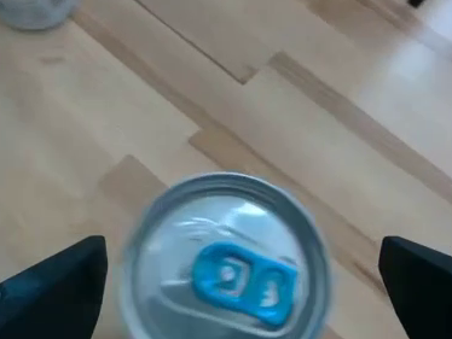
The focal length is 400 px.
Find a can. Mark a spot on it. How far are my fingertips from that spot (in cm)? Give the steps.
Where the fingertips would meet: at (255, 258), depth ~ 10.9 cm
Can: at (225, 282), depth ~ 9.5 cm
Forward = object depth - fingertip depth = 9.5 - 10.9 = -1.4 cm
Right of the fingertips ~ -0.9 cm
Down from the fingertips ~ 0.3 cm
Straight-line distance = sqrt(forward**2 + right**2 + down**2) = sqrt((-1.4)**2 + (-0.9)**2 + 0.3**2) = 1.7 cm
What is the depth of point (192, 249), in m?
0.098
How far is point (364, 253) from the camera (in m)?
0.242
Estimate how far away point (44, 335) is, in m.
0.074
